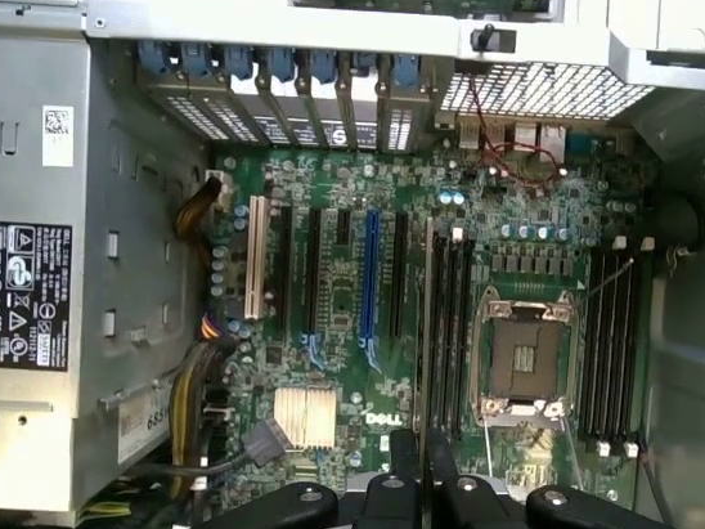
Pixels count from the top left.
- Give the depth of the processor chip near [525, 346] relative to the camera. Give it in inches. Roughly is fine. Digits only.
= 15
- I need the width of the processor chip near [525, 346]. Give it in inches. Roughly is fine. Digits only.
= 2
